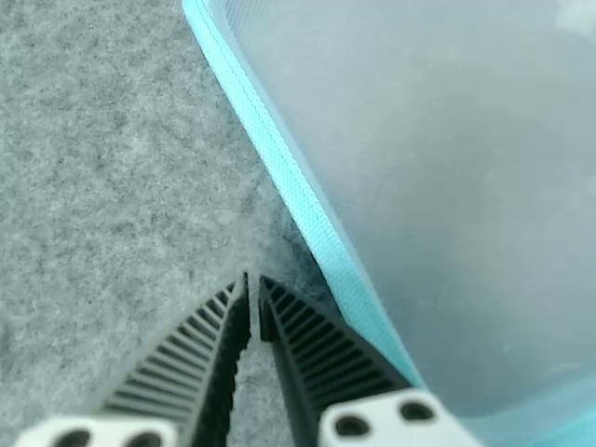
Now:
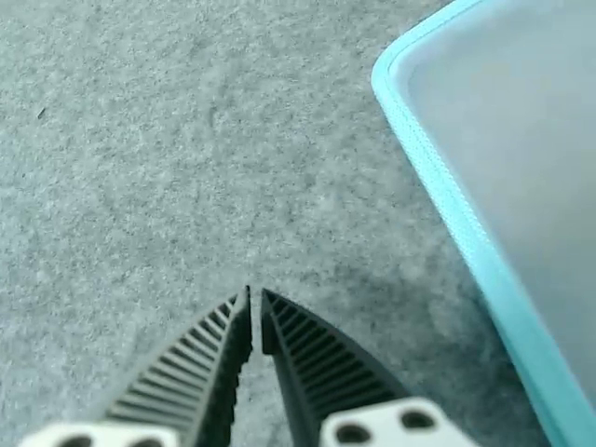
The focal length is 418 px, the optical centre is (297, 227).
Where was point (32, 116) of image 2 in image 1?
out of view
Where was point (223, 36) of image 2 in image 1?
out of view
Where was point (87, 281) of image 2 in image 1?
out of view
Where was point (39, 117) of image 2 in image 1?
out of view
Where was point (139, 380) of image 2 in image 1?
on the gripper
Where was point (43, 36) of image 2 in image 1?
out of view
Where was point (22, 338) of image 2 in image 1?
out of view
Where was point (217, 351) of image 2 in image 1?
on the gripper
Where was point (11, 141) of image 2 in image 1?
out of view
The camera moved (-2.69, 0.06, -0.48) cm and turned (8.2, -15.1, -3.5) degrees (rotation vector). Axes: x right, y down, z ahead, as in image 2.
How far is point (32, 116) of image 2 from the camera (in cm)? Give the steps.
Same point in image 1: out of view, so can't triangulate
Depth by eye ≈ 28.4 cm
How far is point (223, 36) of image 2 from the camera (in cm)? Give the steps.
Same point in image 1: out of view, so can't triangulate
Depth by eye ≈ 24.4 cm
